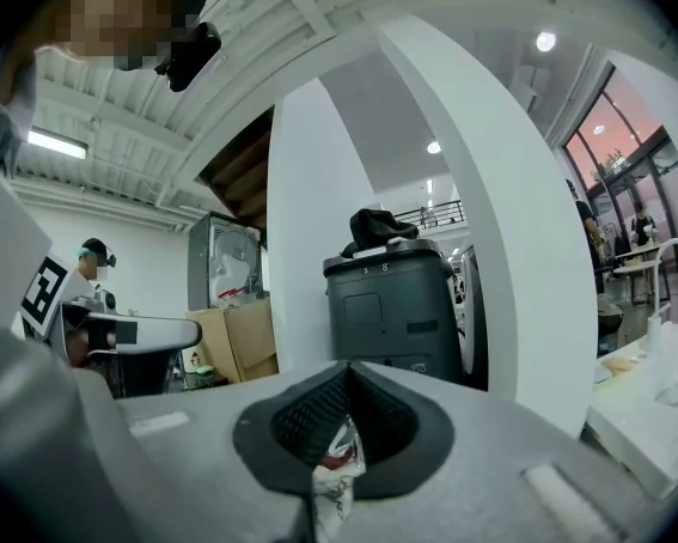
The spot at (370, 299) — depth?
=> 70.2 cm
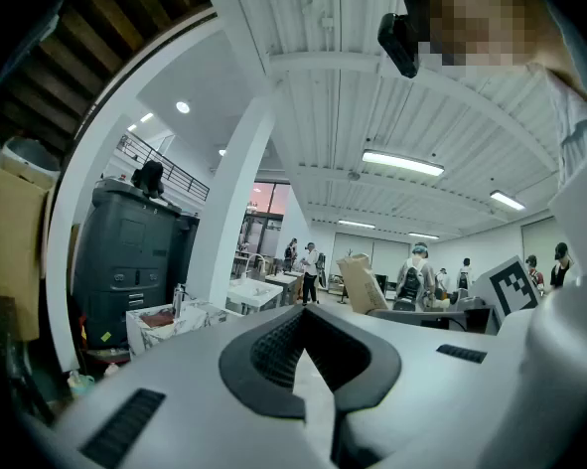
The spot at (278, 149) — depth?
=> 208.9 cm
